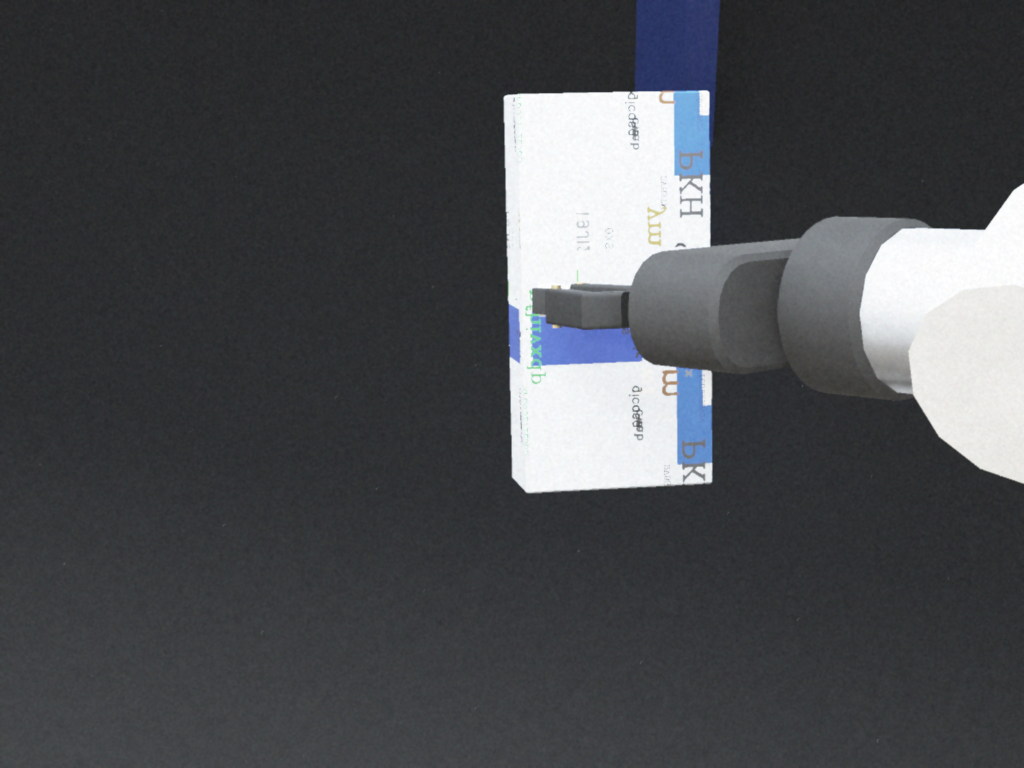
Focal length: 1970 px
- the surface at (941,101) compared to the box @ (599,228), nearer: the box @ (599,228)
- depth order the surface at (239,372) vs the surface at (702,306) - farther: the surface at (239,372)
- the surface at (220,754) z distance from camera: 202 cm
